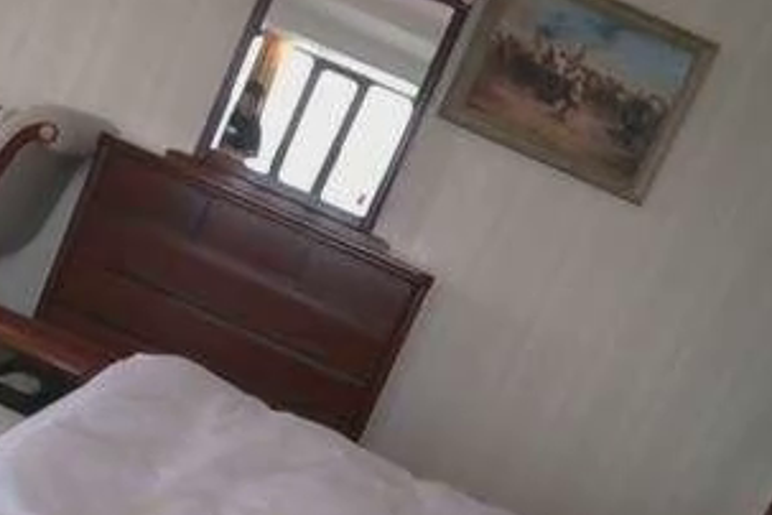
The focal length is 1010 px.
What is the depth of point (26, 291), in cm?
366.9
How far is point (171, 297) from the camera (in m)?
3.33
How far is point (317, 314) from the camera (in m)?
3.31
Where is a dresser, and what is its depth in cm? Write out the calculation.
Position in the image: (189, 261)
Opposite edges: (71, 220), (399, 346)
Apparent size = sqrt((399 - 71)**2 + (346 - 220)**2) = 351 px
True size ~ 115.7 cm
Depth = focal length * true size / apparent size = 1010 * 115.7 / 351 = 332.9 cm
